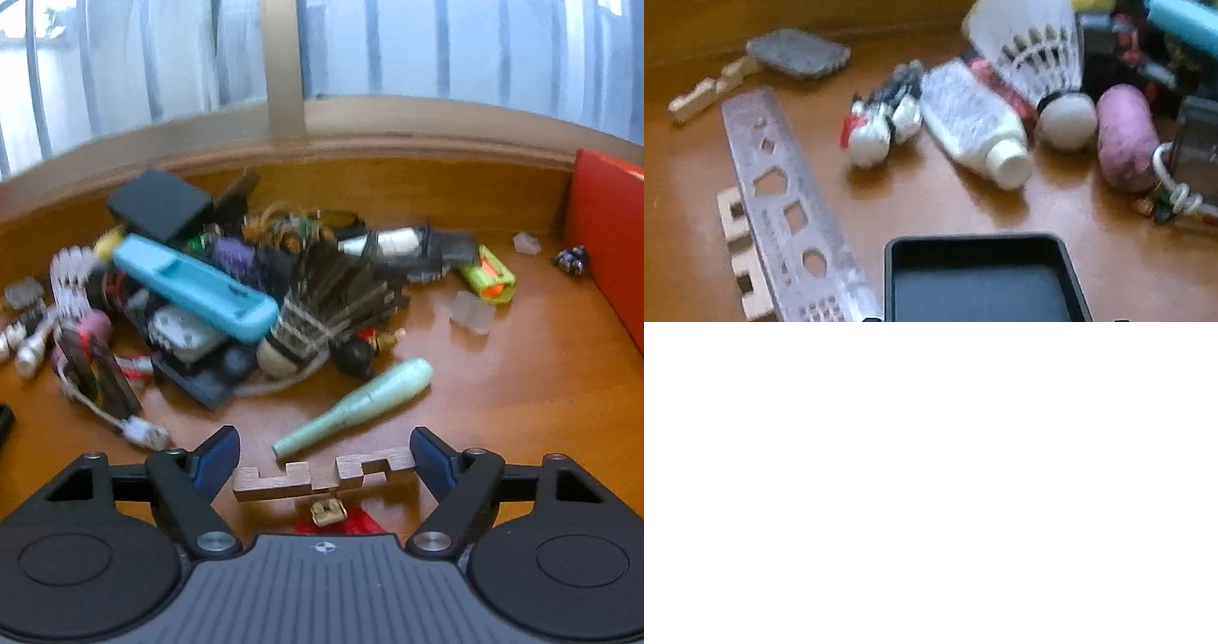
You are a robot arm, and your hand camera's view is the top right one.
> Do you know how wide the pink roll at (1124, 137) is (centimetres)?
Approximately 2.7 cm
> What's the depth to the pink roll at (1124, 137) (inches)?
Approximately 9.1 in
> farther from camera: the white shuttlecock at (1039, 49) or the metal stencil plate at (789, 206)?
The white shuttlecock
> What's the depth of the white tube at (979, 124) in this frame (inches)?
Approximately 10.0 in
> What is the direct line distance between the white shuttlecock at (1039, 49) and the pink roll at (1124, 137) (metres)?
Approximately 0.071 m
